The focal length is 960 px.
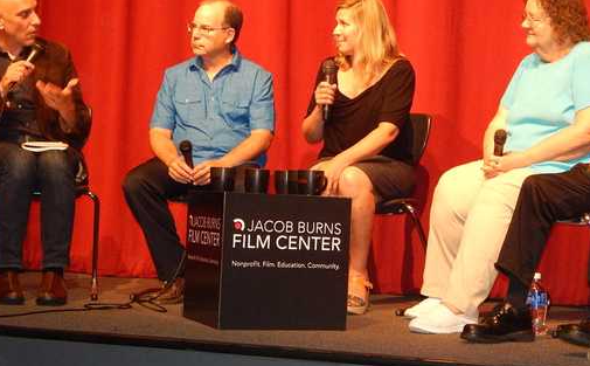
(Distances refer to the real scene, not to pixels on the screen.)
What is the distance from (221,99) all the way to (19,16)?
2.79 ft

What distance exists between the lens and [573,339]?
2.69 meters

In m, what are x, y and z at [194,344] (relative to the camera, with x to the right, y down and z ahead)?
(-0.27, 0.44, 2.63)

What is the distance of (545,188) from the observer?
2.88 meters

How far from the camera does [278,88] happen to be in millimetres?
4531

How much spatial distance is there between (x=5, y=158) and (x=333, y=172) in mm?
1209

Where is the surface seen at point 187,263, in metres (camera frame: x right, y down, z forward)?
(-0.37, 0.27, 3.29)

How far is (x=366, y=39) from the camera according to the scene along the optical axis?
3726mm

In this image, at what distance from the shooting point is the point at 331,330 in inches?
118

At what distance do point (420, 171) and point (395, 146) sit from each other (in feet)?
1.90

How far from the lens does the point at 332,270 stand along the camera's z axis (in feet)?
9.97

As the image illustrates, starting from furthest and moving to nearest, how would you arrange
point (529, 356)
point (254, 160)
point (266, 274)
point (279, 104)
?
point (279, 104) > point (254, 160) > point (266, 274) > point (529, 356)

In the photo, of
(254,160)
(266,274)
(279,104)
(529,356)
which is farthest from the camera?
(279,104)

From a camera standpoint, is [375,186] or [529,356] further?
[375,186]

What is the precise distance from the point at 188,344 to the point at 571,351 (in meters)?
1.06

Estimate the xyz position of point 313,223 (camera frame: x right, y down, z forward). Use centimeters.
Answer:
(6, 13, 303)

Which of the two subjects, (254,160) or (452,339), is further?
(254,160)

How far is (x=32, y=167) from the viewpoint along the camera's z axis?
3.58m

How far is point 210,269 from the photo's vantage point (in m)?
3.05

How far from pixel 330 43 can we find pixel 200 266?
5.58ft

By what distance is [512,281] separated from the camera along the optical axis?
285 cm

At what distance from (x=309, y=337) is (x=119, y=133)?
236 centimetres

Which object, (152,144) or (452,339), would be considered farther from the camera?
(152,144)
